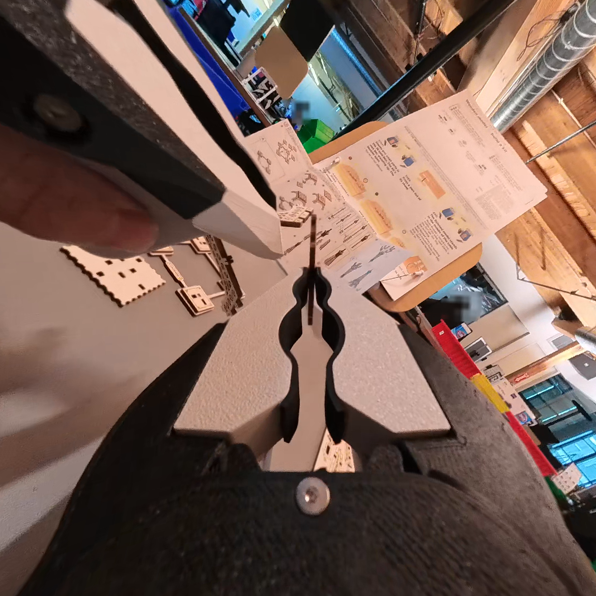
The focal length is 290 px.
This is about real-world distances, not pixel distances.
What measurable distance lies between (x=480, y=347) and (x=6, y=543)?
386.7cm

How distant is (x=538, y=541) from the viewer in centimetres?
4.6

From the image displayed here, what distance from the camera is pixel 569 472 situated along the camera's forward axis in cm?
429.2

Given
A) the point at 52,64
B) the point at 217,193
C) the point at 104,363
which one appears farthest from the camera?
the point at 104,363

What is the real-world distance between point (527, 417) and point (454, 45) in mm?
2404

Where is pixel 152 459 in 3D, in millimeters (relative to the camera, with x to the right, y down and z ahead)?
(-29, 32, 60)

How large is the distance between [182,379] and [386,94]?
97.6cm

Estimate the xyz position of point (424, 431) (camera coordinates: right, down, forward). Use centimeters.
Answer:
(2.8, 2.9, 6.3)

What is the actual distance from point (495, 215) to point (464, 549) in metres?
0.631

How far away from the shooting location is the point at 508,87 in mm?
3115

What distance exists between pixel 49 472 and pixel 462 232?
594 mm

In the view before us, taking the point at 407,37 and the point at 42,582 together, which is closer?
the point at 42,582

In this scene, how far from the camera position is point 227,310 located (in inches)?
6.45

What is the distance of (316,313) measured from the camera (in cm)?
46.1

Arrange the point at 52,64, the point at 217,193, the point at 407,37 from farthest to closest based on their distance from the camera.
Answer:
the point at 407,37
the point at 217,193
the point at 52,64

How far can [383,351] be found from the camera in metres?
0.083

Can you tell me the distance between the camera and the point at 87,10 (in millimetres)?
53

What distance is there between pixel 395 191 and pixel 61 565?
0.579 metres

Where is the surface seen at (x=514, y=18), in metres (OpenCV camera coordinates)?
(1.892, -2.436, 2.383)

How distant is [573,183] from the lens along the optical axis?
3367 millimetres

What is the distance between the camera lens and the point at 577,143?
3.263 metres

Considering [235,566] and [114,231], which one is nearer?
[235,566]

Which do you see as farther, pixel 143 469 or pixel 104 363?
pixel 104 363
